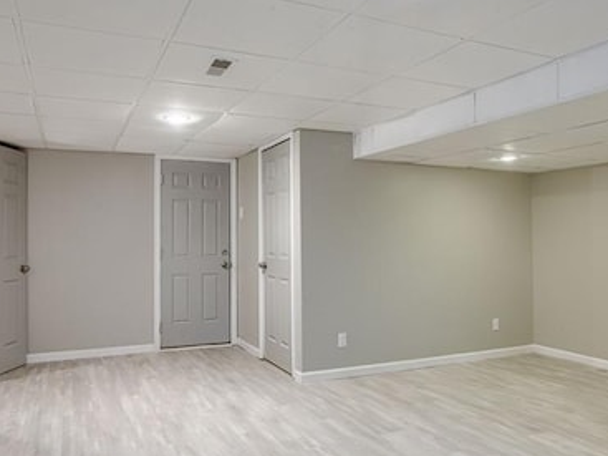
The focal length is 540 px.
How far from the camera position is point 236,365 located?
18.2 ft

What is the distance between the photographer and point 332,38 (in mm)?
2692

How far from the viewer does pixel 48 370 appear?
17.8 feet

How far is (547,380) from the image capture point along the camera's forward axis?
4.81 m

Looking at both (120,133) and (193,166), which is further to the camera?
(193,166)

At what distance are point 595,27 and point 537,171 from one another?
3.65m

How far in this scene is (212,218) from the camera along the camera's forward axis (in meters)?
6.57

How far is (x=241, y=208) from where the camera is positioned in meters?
6.49

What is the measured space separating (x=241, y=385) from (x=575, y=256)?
371 cm

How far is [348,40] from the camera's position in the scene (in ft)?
8.91

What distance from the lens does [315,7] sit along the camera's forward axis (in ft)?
7.76

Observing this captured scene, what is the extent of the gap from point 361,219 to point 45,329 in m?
3.59

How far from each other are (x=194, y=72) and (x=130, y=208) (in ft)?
11.0

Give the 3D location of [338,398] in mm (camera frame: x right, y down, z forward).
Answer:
(289, 1392, 4320)

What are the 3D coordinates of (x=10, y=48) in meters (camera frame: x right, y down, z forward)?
(-1.49, -0.91, 2.86)

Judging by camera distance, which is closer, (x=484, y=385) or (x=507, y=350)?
(x=484, y=385)

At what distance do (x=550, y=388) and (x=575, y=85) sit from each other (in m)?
2.79

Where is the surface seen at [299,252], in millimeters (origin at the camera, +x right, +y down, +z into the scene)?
(-37, 231, 4892)

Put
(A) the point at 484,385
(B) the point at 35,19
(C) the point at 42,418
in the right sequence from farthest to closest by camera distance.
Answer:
(A) the point at 484,385 > (C) the point at 42,418 > (B) the point at 35,19

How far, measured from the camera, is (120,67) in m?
3.15

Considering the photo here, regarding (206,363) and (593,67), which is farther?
(206,363)

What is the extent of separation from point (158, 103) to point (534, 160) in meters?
3.45

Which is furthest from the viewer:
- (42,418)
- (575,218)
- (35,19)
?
(575,218)
